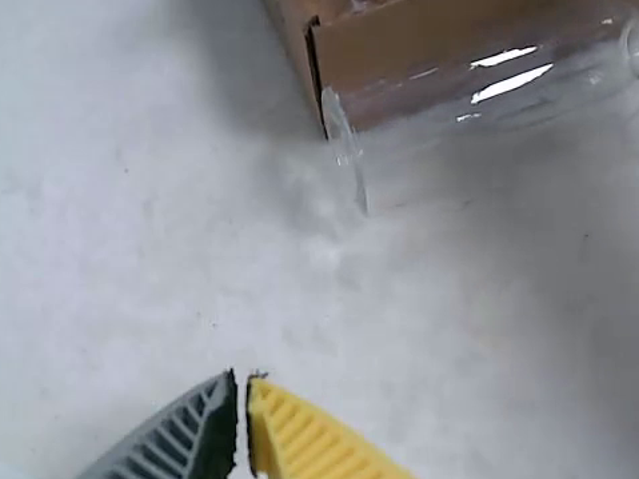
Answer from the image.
(1) Check whether the distance from the camera to the bare bottle at (494, 87) is below 18 inches.
A. No
B. Yes
Solution: B.
(2) Check whether the distance from the camera to the point at (622, 270) is below 4 inches.
A. No
B. Yes
Solution: A.
(3) Check whether the distance from the camera to the point at (407, 80) is below 20 inches.
A. No
B. Yes
Solution: B.
(4) Check whether the distance from the camera to the point at (555, 299) is below 6 inches.
A. No
B. Yes
Solution: A.
(5) Check whether the distance from the camera to the point at (399, 386) is below 3 inches.
A. Yes
B. No
Solution: B.
